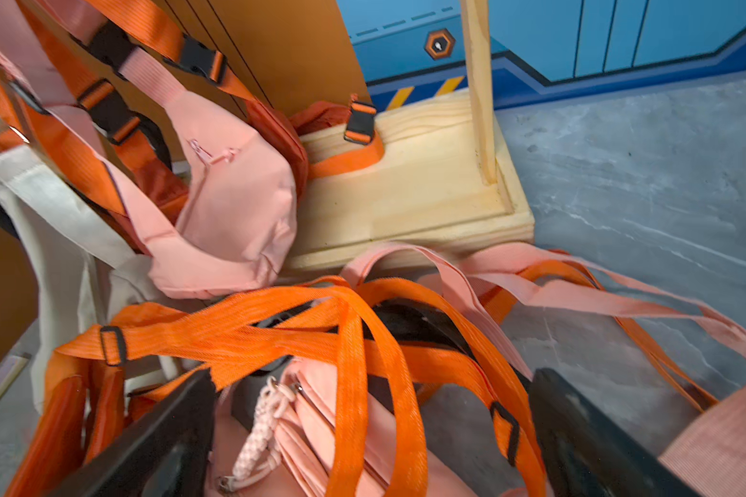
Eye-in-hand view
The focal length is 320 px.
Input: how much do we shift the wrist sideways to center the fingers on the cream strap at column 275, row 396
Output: Left: 82 mm
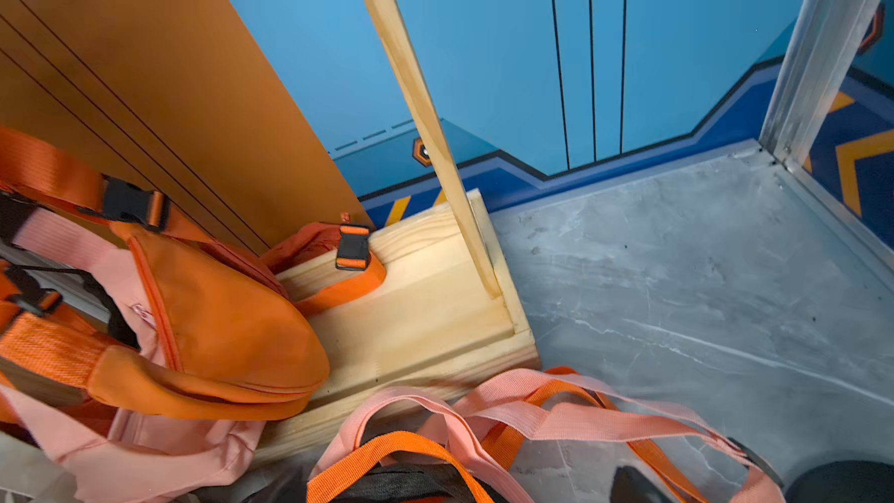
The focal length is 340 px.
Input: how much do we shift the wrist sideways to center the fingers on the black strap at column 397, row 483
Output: Left: 54 mm
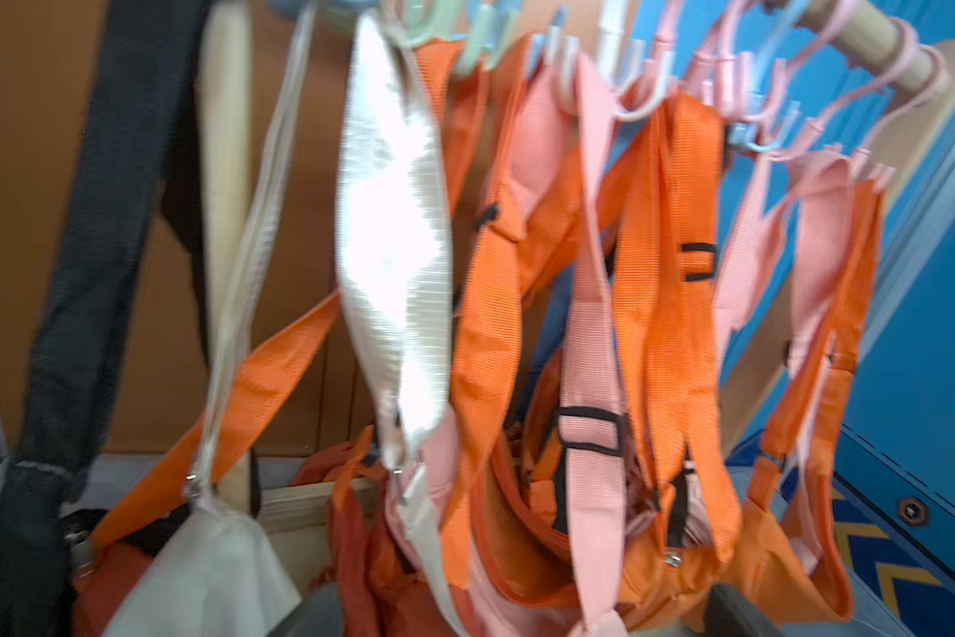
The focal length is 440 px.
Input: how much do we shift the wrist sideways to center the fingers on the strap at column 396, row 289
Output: Left: 62 mm
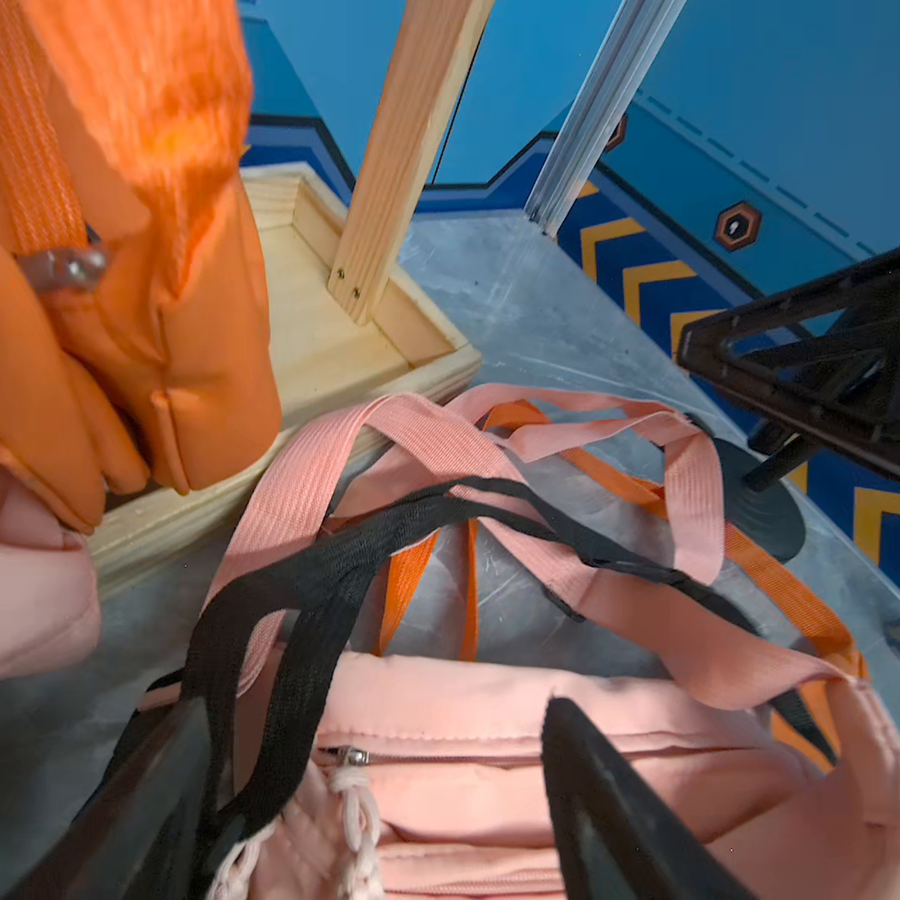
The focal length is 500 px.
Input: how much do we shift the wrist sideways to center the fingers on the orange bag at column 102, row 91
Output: Left: 35 mm
